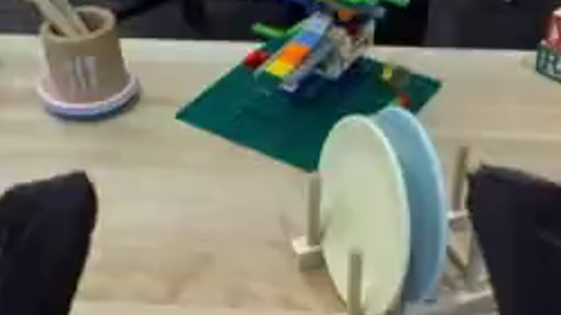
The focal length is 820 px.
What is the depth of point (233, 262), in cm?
53.2
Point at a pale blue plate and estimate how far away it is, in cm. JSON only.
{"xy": [404, 129], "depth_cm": 45.8}
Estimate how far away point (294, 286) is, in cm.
51.6
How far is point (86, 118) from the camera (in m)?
0.66
